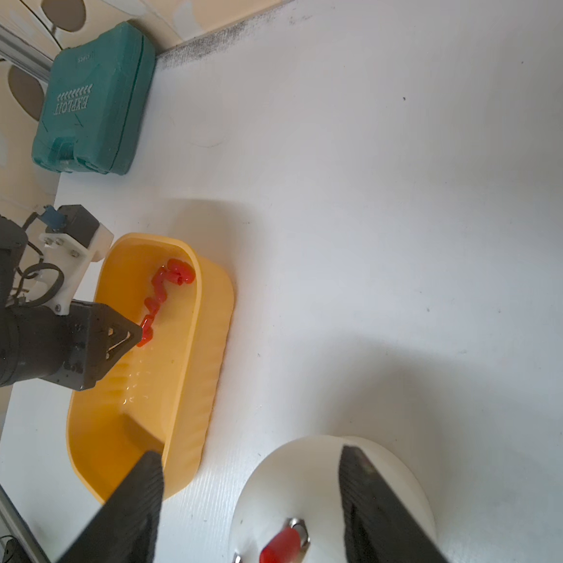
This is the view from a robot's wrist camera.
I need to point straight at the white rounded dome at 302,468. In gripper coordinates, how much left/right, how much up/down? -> Right by 0.030 m and down by 0.076 m
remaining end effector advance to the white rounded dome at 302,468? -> About 0.055 m
